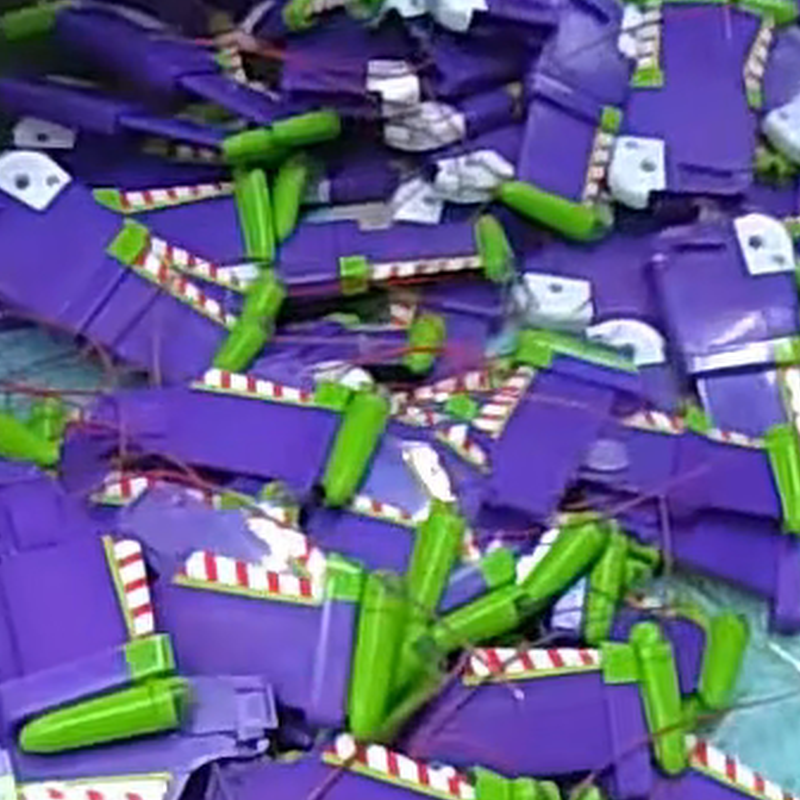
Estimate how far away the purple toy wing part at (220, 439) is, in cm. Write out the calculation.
Edges: (92, 408), (378, 453)
Physical size ≈ 8.9 cm
Size in pixels = √((378 - 92)² + (453 - 408)²) = 290 px
Focal length ≈ 1320 px
Depth = focal length · physical size / size in pixels = 1320 · 8.9 / 290 = 40.5 cm
